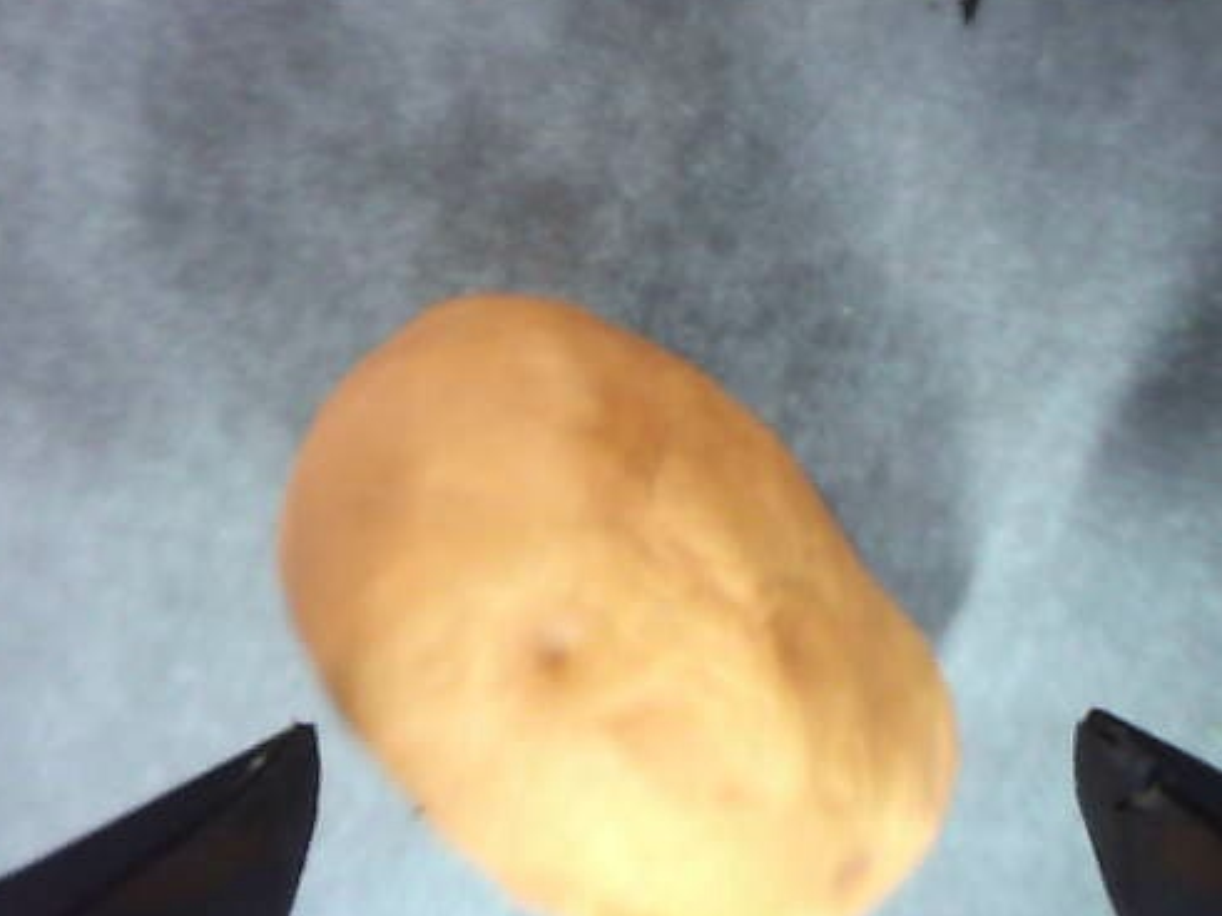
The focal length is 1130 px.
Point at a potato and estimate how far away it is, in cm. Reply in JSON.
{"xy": [611, 633], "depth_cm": 11.3}
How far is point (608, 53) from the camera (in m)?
0.146
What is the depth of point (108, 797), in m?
0.184
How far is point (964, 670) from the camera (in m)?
0.178
